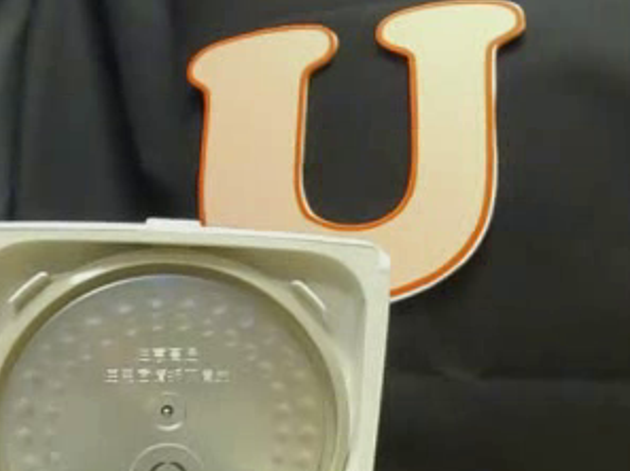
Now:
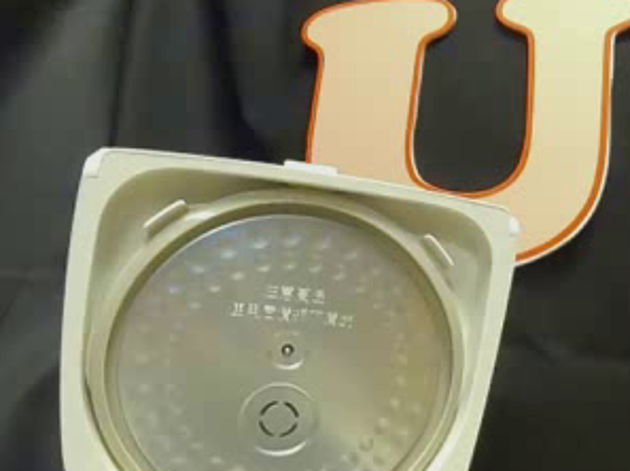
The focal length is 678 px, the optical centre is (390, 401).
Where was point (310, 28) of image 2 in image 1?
[195, 67]
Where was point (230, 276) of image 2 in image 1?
[99, 343]
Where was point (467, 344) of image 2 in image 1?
[350, 386]
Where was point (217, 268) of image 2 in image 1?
[86, 336]
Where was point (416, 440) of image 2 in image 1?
out of view
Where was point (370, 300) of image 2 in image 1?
[243, 353]
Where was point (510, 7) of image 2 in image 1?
[390, 29]
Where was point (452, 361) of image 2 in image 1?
[336, 405]
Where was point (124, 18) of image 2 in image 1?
[17, 68]
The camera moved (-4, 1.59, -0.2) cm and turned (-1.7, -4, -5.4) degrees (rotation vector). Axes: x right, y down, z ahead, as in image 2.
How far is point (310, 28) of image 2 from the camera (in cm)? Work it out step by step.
Same point in image 1: (195, 67)
Lens distortion: too large to triangulate
Depth by eye: about 63.2 cm
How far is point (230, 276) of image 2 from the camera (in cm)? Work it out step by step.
Same point in image 1: (99, 343)
Lens distortion: too large to triangulate
Depth by eye: about 34.4 cm
